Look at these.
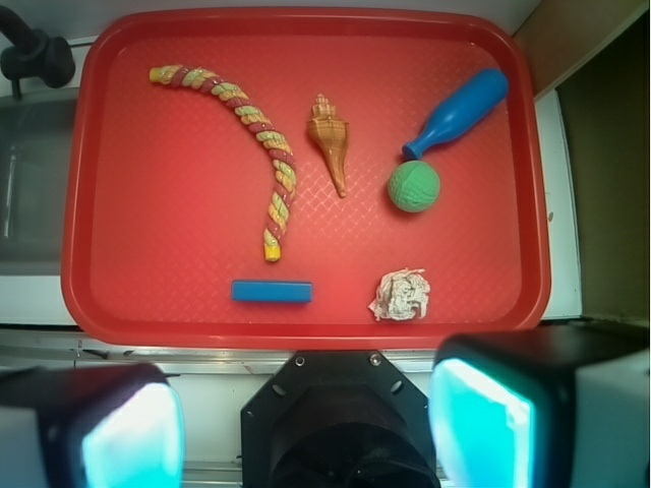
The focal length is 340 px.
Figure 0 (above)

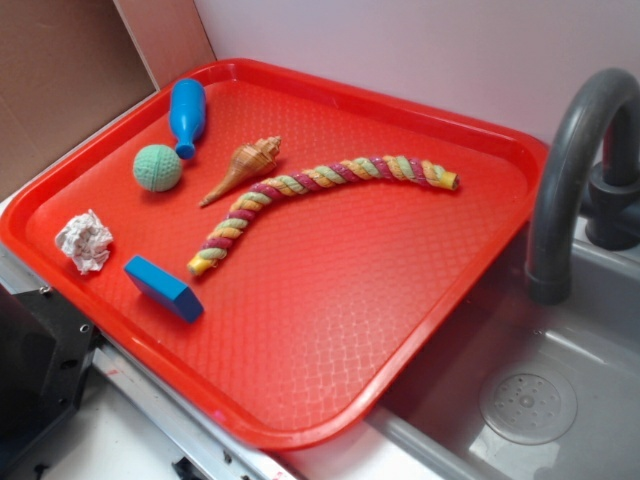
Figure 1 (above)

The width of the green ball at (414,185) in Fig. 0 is 41 mm.
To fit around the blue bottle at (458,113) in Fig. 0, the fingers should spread 33 mm.
